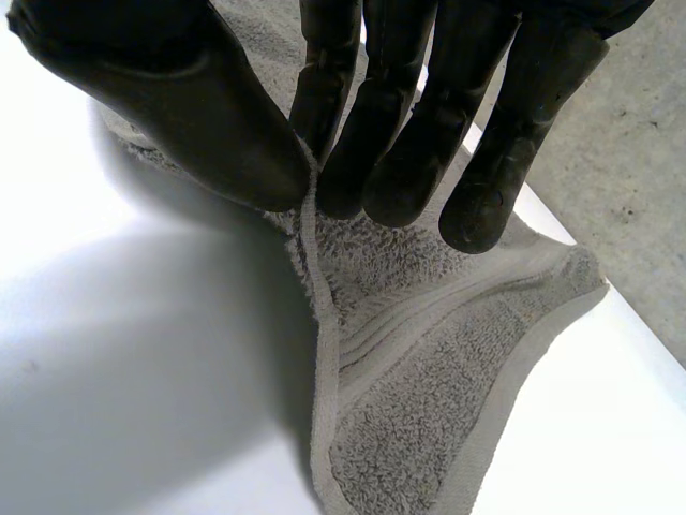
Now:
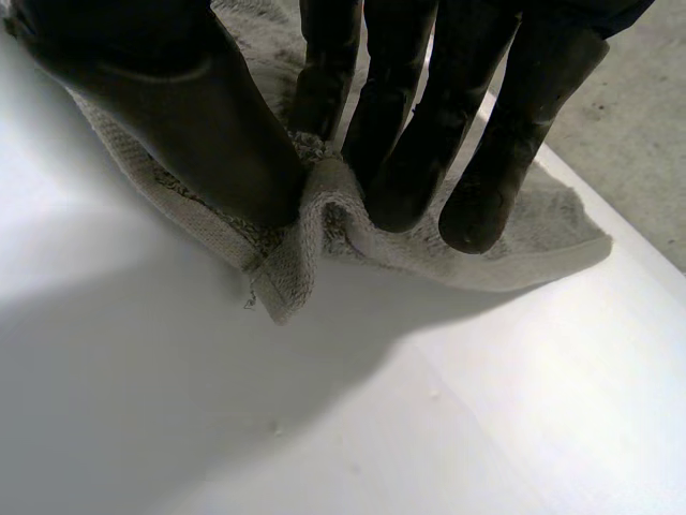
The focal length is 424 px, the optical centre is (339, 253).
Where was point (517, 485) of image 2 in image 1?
out of view
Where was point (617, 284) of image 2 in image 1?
[631, 401]
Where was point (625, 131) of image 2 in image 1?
[651, 238]
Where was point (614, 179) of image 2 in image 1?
[637, 282]
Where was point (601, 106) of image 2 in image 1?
[630, 211]
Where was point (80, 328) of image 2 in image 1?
[193, 447]
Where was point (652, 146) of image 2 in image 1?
[677, 257]
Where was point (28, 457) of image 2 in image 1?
out of view
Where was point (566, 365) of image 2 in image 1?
[577, 492]
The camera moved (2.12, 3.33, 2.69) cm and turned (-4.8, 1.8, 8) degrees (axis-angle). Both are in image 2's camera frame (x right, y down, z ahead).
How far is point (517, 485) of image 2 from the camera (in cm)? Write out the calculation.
Same point in image 1: out of view, so can't triangulate
Depth ≈ 13.8 cm
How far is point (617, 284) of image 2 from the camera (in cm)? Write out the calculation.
Same point in image 1: (631, 401)
Lens distortion: small
Corrected for the turn = (631, 401) rotated by (4.8, -1.8, -8) degrees = (620, 321)
Shift in y = 321 − 284 = 37 px
Pixels from centre = 321 − 253 = 68 px
Depth = (focal length × move down − pixels from centre × move ahead) / shift = (424 × 3.33 − 68 × 2.69) / 37 = (1411.92 − 182.92) / 37 = 1229 / 37 = 33.2 cm
